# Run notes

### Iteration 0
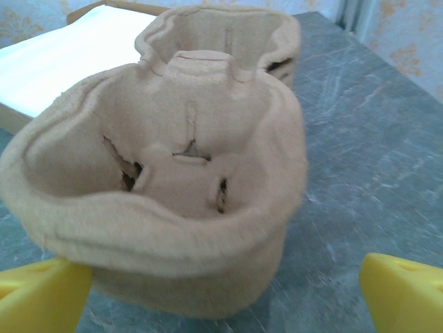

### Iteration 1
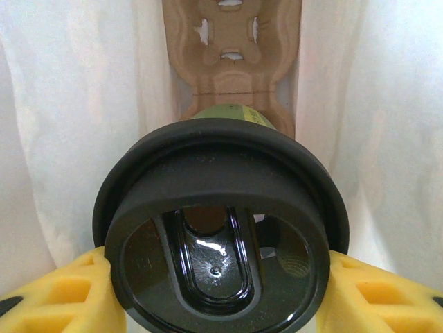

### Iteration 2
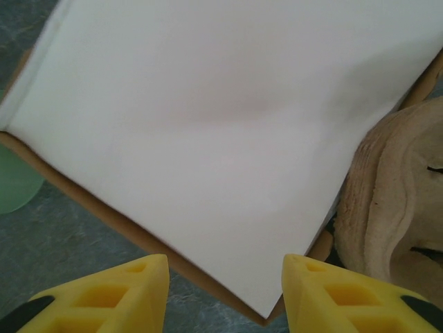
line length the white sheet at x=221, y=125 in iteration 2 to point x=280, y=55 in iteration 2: 5.1 cm

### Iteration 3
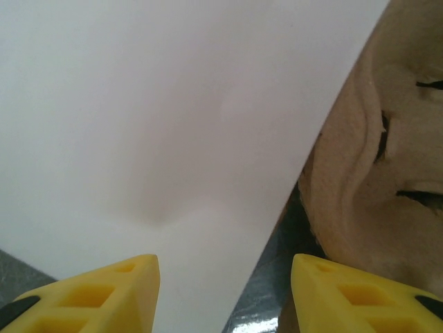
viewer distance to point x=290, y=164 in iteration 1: 8.2 cm
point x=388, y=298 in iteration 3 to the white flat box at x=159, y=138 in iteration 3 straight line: 9.7 cm

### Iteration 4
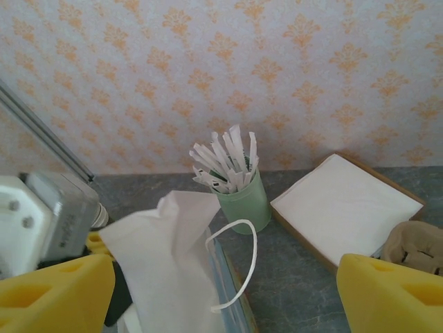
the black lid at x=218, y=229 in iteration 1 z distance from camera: 8.1 cm
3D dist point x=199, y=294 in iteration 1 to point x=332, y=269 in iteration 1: 4.1 cm
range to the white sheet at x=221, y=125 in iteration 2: 15.5 cm
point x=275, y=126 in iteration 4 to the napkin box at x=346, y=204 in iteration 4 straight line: 22.4 cm
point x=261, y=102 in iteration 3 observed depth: 11.3 cm
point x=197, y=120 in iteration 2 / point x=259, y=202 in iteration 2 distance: 5.9 cm
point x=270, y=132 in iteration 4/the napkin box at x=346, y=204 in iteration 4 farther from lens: Point x=270, y=132 in iteration 4
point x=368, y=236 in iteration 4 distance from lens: 48.5 cm
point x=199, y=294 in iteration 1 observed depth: 8.5 cm
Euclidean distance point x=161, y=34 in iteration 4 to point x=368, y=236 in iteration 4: 53.6 cm
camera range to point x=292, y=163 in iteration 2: 15.0 cm
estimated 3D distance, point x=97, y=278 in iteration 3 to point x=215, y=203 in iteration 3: 5.8 cm
